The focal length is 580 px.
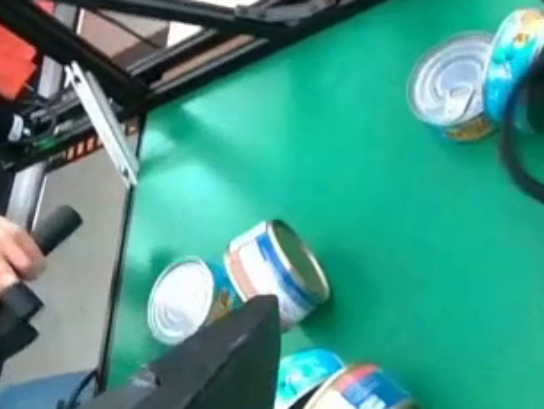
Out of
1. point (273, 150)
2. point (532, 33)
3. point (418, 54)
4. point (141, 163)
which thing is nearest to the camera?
point (532, 33)

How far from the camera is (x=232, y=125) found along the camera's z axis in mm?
676

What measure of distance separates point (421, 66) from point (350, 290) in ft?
0.66

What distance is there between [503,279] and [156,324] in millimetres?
321

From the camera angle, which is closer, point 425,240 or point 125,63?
point 425,240

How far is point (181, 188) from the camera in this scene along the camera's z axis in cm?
68.5

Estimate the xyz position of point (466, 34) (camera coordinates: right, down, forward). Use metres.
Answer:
(0.167, -0.145, 0.484)

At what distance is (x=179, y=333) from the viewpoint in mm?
533

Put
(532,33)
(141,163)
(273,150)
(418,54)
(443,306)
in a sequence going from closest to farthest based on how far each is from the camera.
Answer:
(532,33), (443,306), (418,54), (273,150), (141,163)

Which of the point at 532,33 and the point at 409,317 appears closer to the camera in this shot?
the point at 532,33

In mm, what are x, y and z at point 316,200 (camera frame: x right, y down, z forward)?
(43, -3, 544)

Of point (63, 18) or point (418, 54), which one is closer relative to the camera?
point (418, 54)

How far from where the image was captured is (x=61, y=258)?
776mm

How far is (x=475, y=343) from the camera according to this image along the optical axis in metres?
0.39

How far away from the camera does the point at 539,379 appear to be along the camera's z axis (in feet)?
1.16

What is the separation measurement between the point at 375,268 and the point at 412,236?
0.04 meters

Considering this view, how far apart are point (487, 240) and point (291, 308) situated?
155mm

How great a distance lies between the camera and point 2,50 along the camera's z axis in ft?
9.03

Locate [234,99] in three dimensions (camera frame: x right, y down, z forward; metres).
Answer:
(-0.040, -0.122, 0.696)

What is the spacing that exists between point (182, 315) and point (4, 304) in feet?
0.49

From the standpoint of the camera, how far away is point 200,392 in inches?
2.81

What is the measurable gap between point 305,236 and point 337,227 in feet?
0.12

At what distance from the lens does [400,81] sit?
0.54 m
